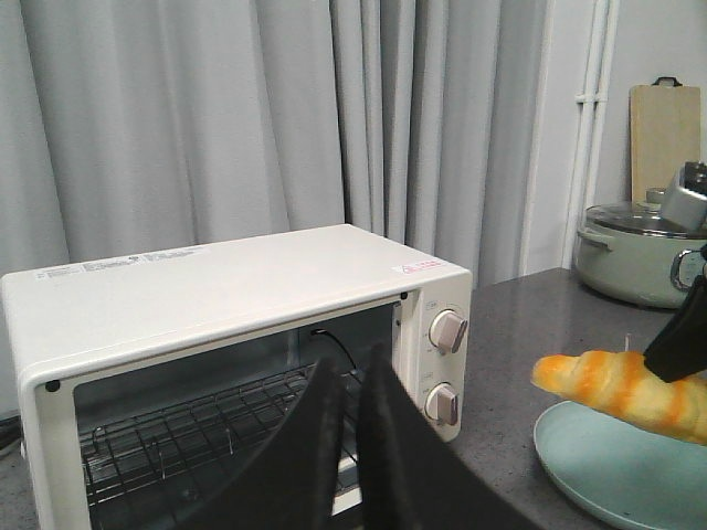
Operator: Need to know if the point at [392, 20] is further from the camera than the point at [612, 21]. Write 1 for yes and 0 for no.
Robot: 0
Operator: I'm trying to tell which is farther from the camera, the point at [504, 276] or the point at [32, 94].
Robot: The point at [504, 276]
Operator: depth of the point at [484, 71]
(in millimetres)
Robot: Around 916 millimeters
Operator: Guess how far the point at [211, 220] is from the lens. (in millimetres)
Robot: Around 709 millimeters
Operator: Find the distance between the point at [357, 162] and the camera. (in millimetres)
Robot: Around 823 millimeters
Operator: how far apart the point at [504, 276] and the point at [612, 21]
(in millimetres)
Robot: Around 516 millimeters
